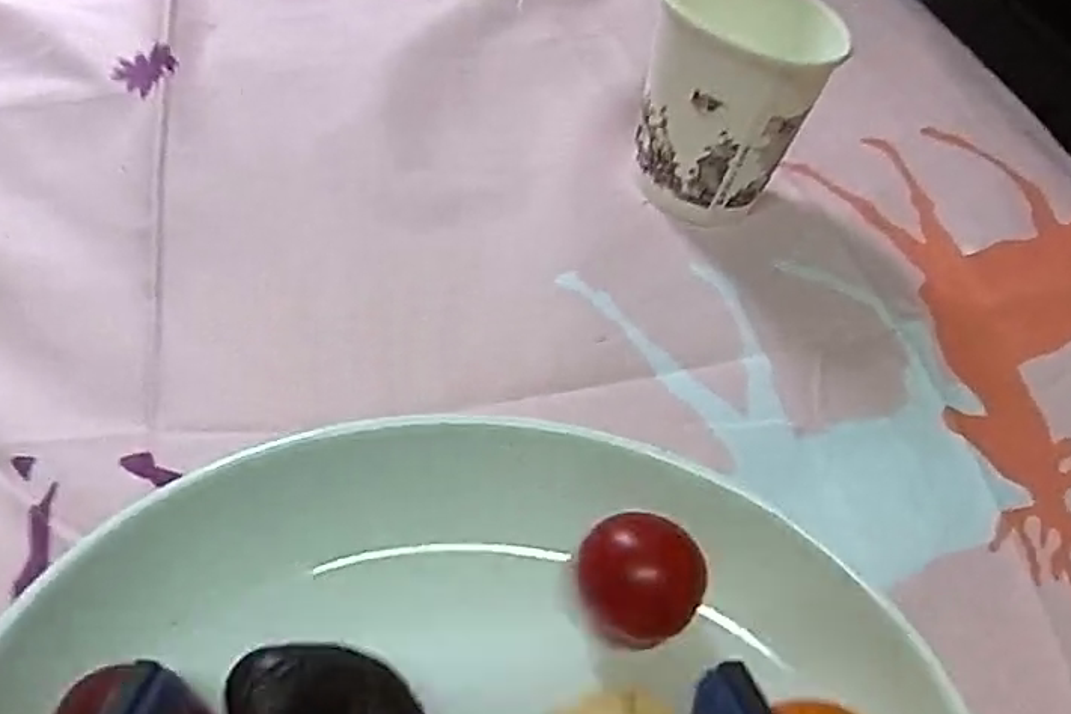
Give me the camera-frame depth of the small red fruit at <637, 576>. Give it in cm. Roughly 20.8 cm.
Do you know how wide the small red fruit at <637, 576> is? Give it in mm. Roughly 32 mm.
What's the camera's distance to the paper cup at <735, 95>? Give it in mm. Roughly 284 mm.
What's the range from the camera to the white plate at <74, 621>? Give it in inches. Roughly 7.9 in.
